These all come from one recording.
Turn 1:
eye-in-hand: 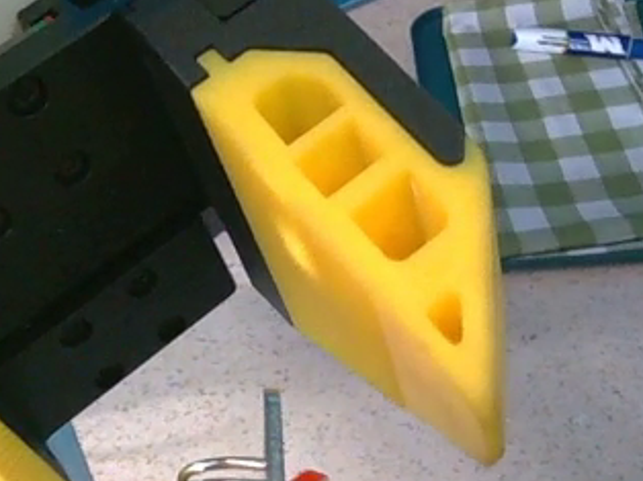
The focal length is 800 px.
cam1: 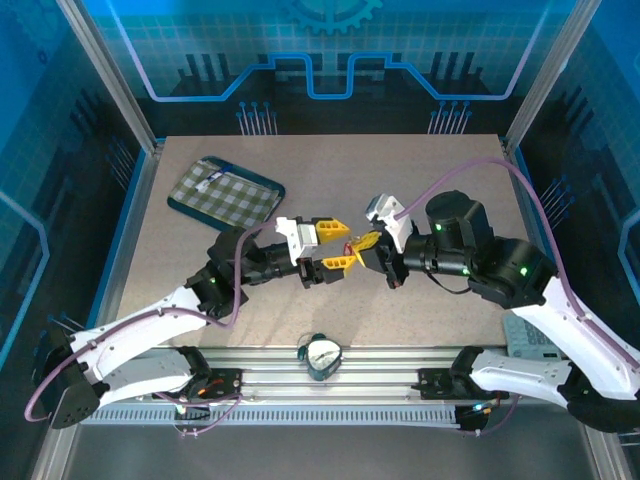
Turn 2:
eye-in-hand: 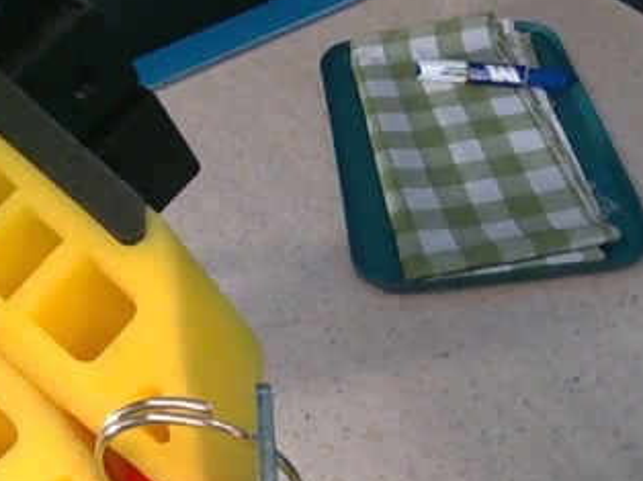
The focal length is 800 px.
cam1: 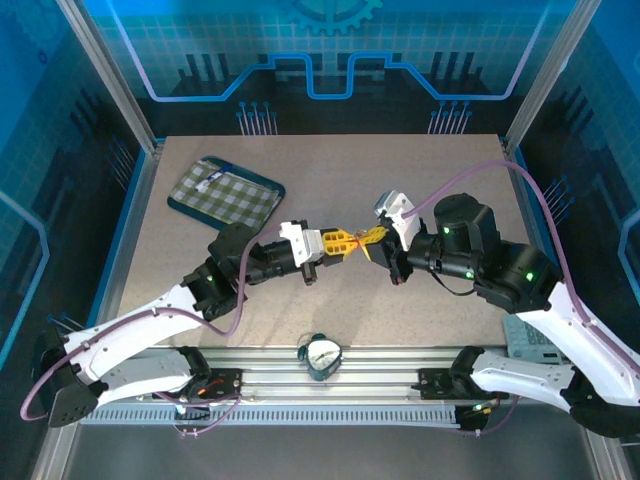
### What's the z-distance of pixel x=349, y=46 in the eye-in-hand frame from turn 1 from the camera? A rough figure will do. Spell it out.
Twelve centimetres.

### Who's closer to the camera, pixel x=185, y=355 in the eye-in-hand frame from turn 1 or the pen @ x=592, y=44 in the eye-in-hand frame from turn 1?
Pixel x=185, y=355 in the eye-in-hand frame from turn 1.

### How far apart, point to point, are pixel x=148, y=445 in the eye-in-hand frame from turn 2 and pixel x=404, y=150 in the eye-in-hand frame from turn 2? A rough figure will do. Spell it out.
Sixty-one centimetres.

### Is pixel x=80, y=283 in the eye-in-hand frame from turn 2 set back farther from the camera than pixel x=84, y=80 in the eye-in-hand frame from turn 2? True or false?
False.

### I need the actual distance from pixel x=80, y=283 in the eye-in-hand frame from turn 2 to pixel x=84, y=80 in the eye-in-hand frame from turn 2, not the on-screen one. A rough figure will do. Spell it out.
Six centimetres.

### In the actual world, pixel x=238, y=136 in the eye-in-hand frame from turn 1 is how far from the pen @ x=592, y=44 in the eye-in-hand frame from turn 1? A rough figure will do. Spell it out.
Sixty-five centimetres.

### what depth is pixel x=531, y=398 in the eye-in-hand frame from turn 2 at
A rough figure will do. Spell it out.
Fifty-two centimetres.

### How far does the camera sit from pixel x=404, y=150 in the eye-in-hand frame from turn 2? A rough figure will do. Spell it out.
Sixty-eight centimetres.

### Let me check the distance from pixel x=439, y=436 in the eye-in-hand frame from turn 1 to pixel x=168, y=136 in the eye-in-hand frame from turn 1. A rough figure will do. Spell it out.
Thirty-nine centimetres.

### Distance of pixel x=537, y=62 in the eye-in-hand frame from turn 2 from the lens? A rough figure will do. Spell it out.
Seventy-four centimetres.

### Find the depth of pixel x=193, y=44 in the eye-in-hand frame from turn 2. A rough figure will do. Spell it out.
Eighty-five centimetres.

